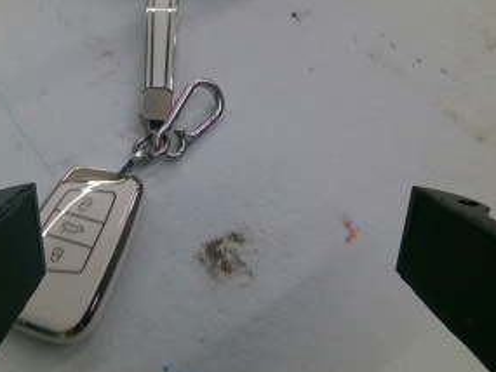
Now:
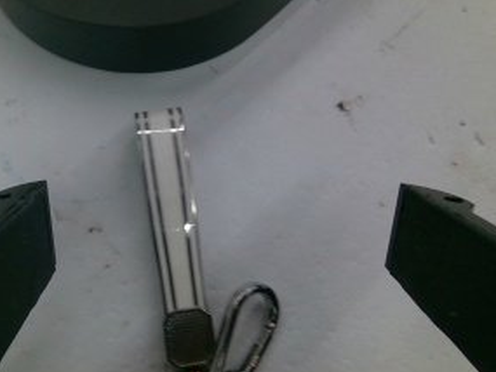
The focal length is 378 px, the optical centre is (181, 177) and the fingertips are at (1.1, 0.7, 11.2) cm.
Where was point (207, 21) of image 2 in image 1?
out of view
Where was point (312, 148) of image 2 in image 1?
[268, 33]
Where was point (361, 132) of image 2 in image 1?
[305, 30]
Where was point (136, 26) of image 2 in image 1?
out of view
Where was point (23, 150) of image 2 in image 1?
[71, 9]
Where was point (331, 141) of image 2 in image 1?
[282, 32]
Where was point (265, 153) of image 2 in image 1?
[234, 32]
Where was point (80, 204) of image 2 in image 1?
[102, 40]
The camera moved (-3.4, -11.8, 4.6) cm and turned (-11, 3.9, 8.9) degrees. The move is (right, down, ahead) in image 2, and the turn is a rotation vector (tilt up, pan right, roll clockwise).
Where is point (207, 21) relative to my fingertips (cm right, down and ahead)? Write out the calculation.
In image 1: out of view, so can't triangulate
Depth by eye ≈ 14.2 cm
Right of the camera = (x - centre x) * depth / focal length = (207 - 181) * 14.2 / 378 = 1.0 cm
Down from the camera = (y - centre y) * depth / focal length = (21 - 177) * 14.2 / 378 = -5.9 cm
From the fingertips = (right, down, depth) - fingertips = (1.0, -5.9, 14.2) - (1.1, 0.7, 11.2) = (-0.1, -6.6, 3.0) cm
Between the fingers? no
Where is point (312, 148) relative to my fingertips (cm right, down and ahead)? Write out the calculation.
In image 1: (268, 33)
Lens distortion: small
Corrected for the turn = (268, 33) rotated by (11, -3.9, -8.9) degrees = (218, -67)
Parallax in y = -67 - 148 = -215 px
Pixels from centre = -67 - 177 = -244 px
Depth = (focal length * move down - pixels from centre * move ahead) / parallax = (378 * (-11.8) - (-244) * 4.6) / (-215) = (-4460.4 - (-1122.4)) / (-215) = -3338 / (-215) = 15.5 cm
Right of the camera = (x - centre x) * depth / focal length = (312 - 181) * 15.5 / 378 = 5.4 cm
Down from the camera = (y - centre y) * depth / focal length = (148 - 177) * 15.5 / 378 = -1.2 cm
From the fingertips = (right, down, depth) - fingertips = (5.4, -1.2, 15.5) - (1.1, 0.7, 11.2) = (4.3, -1.9, 4.3) cm
Between the fingers? no
